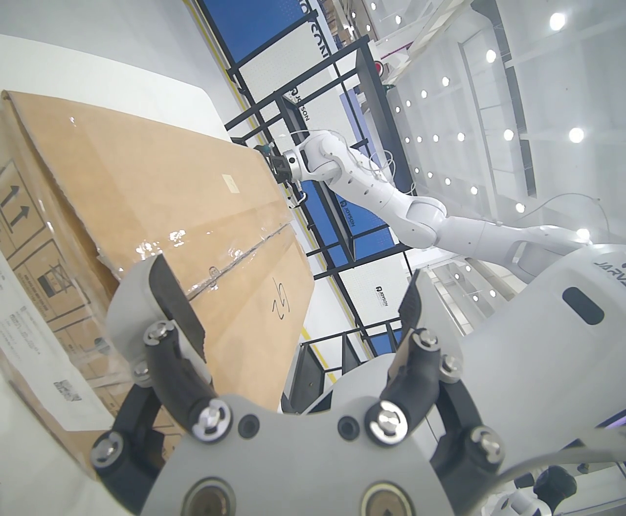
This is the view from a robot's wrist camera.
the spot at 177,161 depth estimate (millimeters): 169
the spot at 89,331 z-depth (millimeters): 108
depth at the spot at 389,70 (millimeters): 4617
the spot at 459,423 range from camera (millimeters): 68
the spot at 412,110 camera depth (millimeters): 5141
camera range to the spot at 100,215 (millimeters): 101
